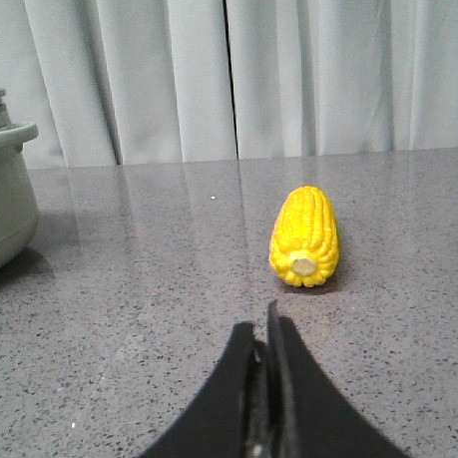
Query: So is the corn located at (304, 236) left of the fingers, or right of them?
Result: Right
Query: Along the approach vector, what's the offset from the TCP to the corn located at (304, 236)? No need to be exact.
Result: 9 in
